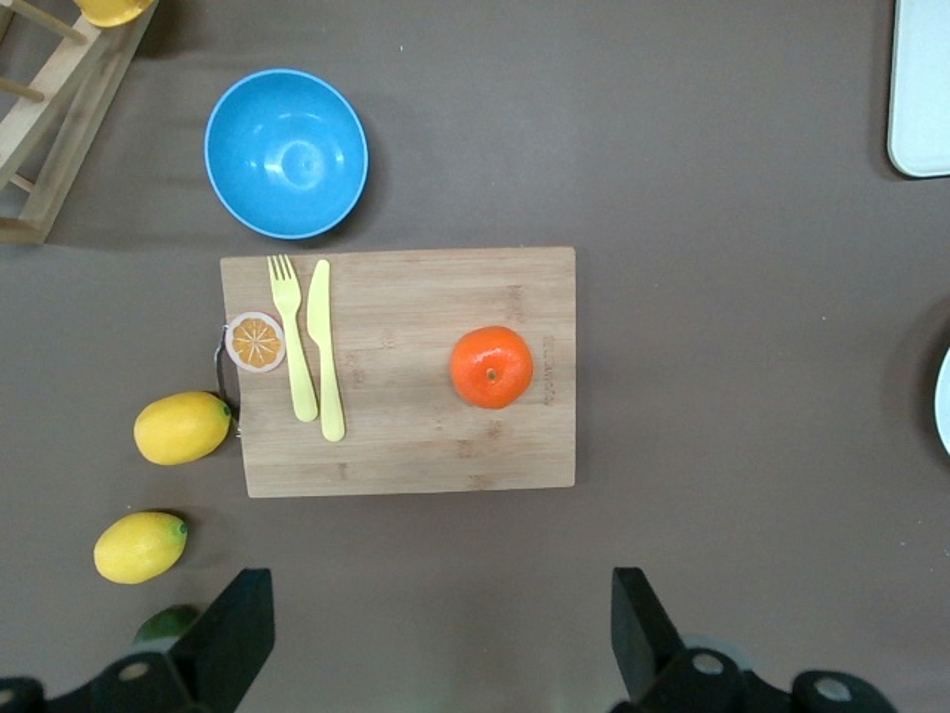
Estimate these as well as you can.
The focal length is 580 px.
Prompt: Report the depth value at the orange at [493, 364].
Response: Approx. 49.5 centimeters.

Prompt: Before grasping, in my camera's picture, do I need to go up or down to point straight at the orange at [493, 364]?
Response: Up.

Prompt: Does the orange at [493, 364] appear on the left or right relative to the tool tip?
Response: Right.

